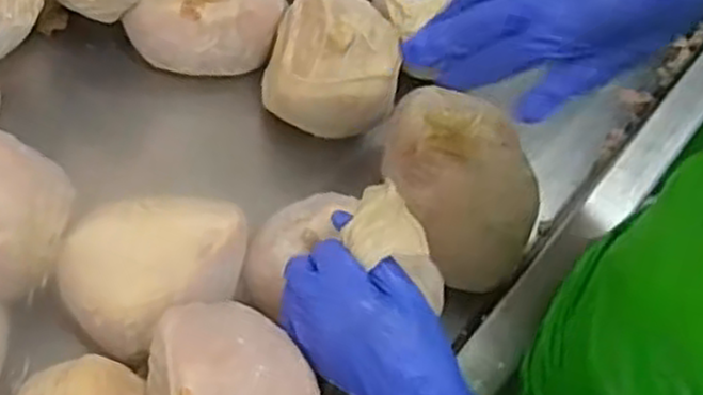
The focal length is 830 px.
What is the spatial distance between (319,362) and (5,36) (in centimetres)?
34.4

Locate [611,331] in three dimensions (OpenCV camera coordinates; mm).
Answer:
(146, 76, 521)

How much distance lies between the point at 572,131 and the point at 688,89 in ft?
0.335

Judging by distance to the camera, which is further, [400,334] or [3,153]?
[3,153]

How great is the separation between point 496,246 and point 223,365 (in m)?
0.243

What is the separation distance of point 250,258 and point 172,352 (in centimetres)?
13.1

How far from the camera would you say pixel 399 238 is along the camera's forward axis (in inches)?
19.67

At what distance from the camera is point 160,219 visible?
0.569 meters

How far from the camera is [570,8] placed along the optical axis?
0.387m

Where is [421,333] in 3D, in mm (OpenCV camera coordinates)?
(37, 76, 491)

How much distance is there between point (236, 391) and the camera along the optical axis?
18.46 inches

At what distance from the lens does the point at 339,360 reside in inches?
19.48

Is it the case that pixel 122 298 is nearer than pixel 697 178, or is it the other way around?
pixel 697 178

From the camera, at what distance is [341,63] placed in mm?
662

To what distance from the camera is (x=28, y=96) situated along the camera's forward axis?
0.722 m

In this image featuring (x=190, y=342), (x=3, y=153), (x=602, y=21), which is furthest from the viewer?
(x=3, y=153)

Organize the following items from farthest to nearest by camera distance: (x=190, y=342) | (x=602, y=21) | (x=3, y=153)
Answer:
(x=3, y=153) → (x=190, y=342) → (x=602, y=21)

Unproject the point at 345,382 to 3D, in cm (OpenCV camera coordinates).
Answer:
(-0.6, 10.8, 50.1)

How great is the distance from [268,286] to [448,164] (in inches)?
6.20

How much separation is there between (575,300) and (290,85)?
0.847 feet

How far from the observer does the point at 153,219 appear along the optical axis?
57.0cm

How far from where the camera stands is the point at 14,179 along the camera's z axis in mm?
531

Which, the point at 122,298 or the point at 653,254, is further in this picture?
the point at 122,298
